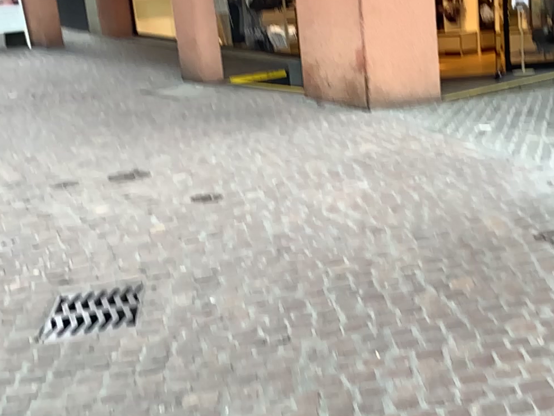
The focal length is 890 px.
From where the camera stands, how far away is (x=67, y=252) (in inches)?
185

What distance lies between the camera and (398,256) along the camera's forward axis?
4088mm

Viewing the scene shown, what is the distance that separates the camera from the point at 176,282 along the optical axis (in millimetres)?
4096

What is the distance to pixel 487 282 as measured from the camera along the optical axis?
3679 mm

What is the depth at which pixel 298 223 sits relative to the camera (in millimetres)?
4730

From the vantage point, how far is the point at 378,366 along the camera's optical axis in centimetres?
304

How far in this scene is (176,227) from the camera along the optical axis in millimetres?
4905

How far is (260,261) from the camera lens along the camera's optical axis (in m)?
4.23

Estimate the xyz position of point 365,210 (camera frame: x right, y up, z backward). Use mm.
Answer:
(480, -14, -4819)

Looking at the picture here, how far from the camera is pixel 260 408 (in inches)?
113
